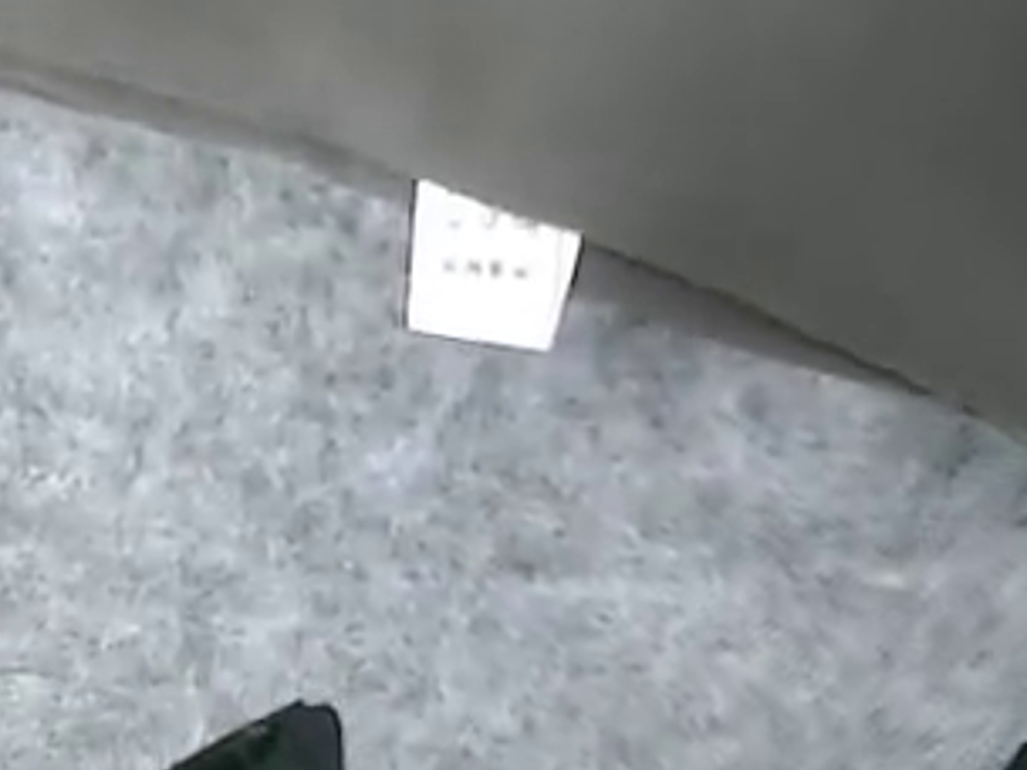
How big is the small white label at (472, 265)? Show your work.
Real size: about 1.6 cm
Edges: (409, 255), (572, 282)
Size in the image = sqrt((572 - 409)^2 + (282 - 255)^2) = 165 px
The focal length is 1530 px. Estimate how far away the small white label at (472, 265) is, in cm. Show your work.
Distance = focal length * real size / size in the image = 1530 * 1.6 / 165 = 14.8 cm
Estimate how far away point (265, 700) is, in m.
0.189
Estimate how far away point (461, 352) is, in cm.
16.5
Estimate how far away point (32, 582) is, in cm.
18.2
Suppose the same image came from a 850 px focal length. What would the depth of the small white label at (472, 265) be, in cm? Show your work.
Distance = focal length * real size / size in the image = 850 * 1.6 / 165 = 8.2 cm
